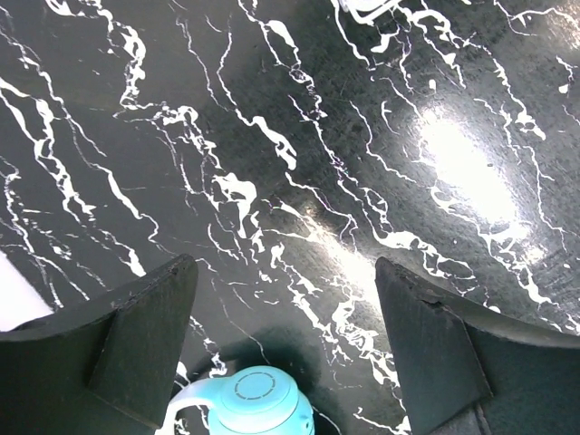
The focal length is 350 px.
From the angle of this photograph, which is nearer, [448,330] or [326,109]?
[448,330]

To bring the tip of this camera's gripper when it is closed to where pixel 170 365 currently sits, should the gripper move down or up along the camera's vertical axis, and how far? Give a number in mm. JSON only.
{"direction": "down", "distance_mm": 29}

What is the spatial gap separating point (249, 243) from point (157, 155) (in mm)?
112

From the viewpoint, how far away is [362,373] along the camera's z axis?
0.318 meters

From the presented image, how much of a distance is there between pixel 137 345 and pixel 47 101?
31.9 centimetres

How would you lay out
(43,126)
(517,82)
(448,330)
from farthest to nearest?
(43,126), (517,82), (448,330)

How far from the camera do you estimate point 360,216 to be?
0.291 meters

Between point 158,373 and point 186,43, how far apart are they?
266mm

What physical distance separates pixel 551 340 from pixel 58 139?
37.8 centimetres

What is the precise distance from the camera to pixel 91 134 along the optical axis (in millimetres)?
314

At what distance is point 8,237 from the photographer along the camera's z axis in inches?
13.80

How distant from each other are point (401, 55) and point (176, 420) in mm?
392

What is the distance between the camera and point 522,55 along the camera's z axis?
0.820 feet

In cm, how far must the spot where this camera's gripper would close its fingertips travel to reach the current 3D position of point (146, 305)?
6.5

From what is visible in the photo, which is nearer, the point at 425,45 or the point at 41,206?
the point at 425,45

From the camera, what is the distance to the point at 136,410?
3.57 inches

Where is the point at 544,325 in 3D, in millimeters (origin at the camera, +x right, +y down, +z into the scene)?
(206, 85, 284)

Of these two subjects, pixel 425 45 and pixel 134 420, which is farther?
pixel 425 45

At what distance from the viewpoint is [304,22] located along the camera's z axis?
269 millimetres

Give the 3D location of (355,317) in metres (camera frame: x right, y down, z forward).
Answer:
(0.056, 0.085, 0.308)

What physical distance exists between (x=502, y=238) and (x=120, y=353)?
0.284m

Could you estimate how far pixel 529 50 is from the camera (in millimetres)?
249

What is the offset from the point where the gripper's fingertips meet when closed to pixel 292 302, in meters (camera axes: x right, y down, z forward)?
(0.003, 0.053, 0.166)

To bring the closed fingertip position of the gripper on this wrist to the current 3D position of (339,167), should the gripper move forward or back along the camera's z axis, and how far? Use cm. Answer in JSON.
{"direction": "forward", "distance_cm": 13.6}

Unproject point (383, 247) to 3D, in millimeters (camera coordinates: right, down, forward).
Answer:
(77, 22, 293)

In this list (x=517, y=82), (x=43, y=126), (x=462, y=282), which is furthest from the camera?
(x=43, y=126)

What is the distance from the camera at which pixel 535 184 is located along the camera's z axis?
0.265 metres
